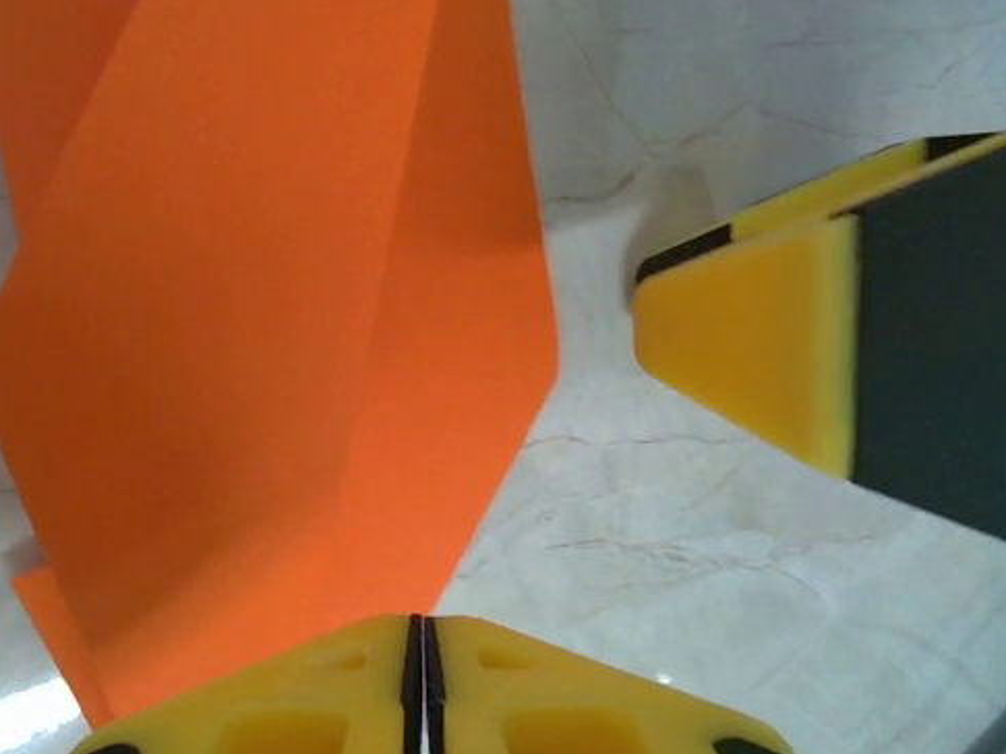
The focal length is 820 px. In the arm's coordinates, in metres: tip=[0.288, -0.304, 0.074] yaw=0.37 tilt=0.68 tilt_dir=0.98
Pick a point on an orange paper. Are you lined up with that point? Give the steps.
Orange paper: pixel (265, 357)
Going straight down, the gripper lands at: (303, 575)
Error right in the image ≈ -0.007 m
Error up in the image ≈ 0.033 m
Image right, in the arm's axes = (cos(yaw), sin(yaw)) = (cos(0.37), sin(0.37)) = (0.932, 0.362)
Image up, in the arm's axes = (-sin(yaw), cos(yaw)) = (-0.362, 0.932)
Move = error right × image right + error up × image up = -0.007 × (0.932, 0.362) + 0.033 × (-0.362, 0.932) = (-0.018, 0.028) m
Goal = tip + move = (0.288, -0.304) + (-0.018, 0.028) = (0.270, -0.276) m
Distance to move = √((-0.018)² + 0.028²) = 0.033 m
Lined up (within 0.02 m)? 0.033 ≥ 0.02, so no
